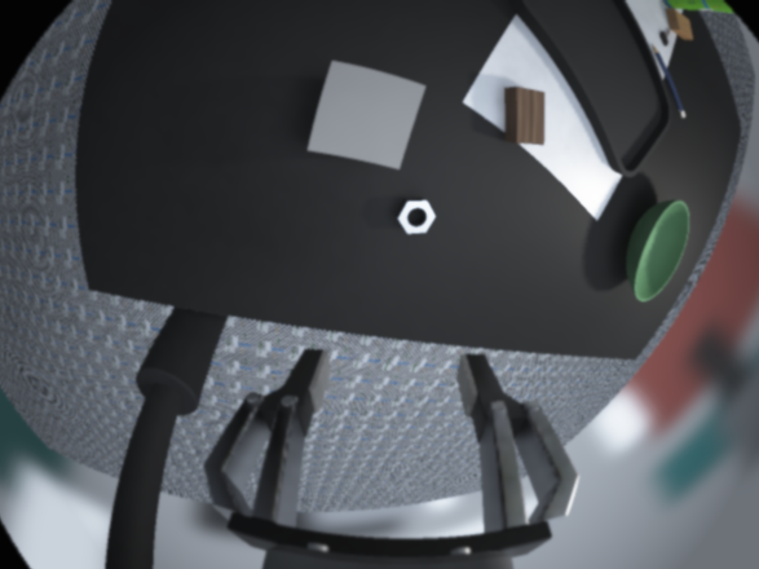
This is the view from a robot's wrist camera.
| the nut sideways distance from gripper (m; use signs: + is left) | -0.016 |
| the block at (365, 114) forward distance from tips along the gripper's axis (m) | 0.055 |
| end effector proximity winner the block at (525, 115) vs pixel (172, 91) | block at (525, 115) |
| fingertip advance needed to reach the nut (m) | 0.122 |
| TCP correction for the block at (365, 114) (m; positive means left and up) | [+0.016, +0.118] |
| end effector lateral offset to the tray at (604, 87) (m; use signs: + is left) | -0.211 |
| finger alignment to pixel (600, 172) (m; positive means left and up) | [-0.225, +0.112] |
